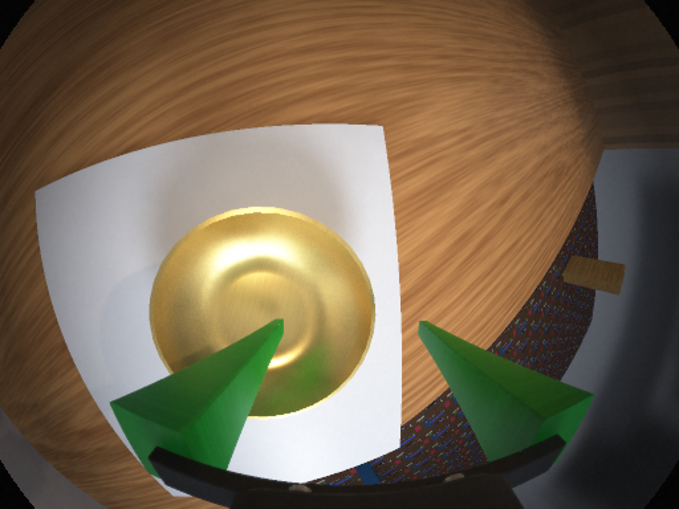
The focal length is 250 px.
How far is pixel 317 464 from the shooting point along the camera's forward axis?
0.215 metres

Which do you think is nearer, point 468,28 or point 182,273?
point 182,273

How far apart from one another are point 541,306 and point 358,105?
2554 millimetres

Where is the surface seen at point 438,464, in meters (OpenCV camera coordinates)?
(0.936, 1.992, 1.605)

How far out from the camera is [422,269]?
0.736 ft

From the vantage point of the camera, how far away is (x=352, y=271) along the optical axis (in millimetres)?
165

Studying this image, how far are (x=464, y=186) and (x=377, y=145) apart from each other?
0.112m

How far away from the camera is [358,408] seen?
0.721 ft

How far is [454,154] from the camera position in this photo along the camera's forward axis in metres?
0.223

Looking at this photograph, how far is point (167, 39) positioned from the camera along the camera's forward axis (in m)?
0.115

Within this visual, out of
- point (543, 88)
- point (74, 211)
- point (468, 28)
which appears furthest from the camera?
point (543, 88)

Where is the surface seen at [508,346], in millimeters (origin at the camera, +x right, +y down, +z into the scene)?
(1390, 757, 1600)

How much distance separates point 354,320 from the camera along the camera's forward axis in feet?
0.580

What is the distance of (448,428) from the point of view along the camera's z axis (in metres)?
1.502

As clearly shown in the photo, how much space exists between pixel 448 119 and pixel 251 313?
26.2cm

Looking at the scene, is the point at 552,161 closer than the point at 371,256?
No

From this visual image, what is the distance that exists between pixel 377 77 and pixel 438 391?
0.358 meters

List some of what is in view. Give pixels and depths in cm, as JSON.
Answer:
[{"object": "bowl", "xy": [263, 285], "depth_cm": 16.9}]
